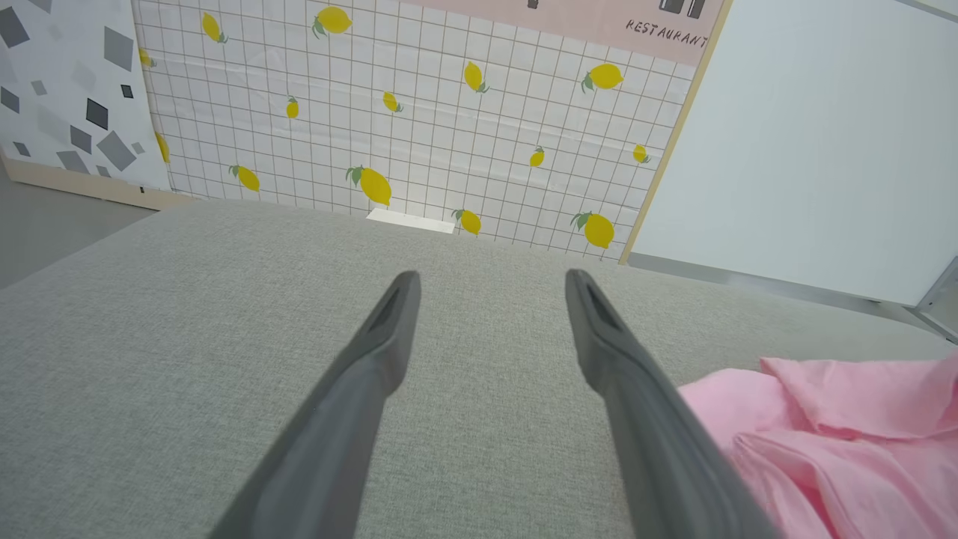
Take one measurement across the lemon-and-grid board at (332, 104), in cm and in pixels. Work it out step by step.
Actual size: about 124.1 cm
Opposite edges: (146, 76), (661, 155)
Apparent size = sqrt((661 - 146)^2 + (155 - 76)^2) = 521 px
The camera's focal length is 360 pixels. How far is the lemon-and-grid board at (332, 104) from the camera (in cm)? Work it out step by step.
Distance from the camera = focal length * actual size / apparent size = 360 * 124.1 / 521 = 85.8 cm
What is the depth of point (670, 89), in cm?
77.5
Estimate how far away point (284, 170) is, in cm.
93.5
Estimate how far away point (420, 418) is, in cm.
21.5
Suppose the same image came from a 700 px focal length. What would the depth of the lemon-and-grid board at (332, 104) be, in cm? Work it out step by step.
Distance from the camera = focal length * actual size / apparent size = 700 * 124.1 / 521 = 166.7 cm
